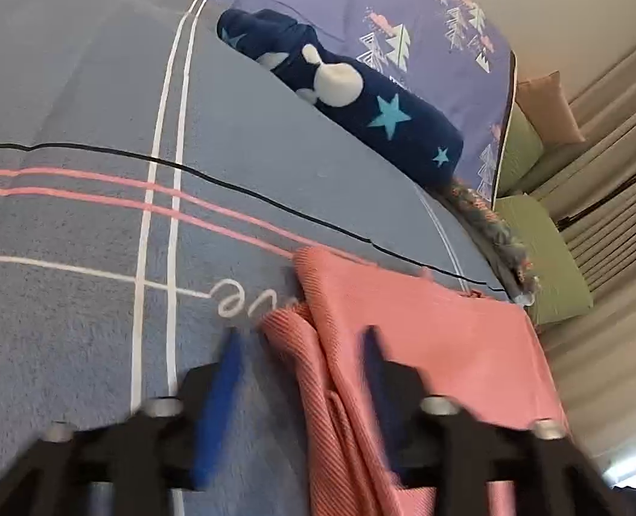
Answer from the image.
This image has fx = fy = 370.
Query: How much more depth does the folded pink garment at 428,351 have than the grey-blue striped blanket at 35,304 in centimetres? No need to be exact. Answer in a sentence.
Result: I'd say 12 centimeters.
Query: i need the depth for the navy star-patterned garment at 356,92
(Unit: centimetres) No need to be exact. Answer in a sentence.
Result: I'd estimate 41 centimeters.
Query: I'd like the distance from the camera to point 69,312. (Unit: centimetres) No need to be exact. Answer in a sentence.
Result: It's 11 centimeters away.
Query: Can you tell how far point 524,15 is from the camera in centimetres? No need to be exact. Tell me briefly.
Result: Somewhere near 109 centimeters.
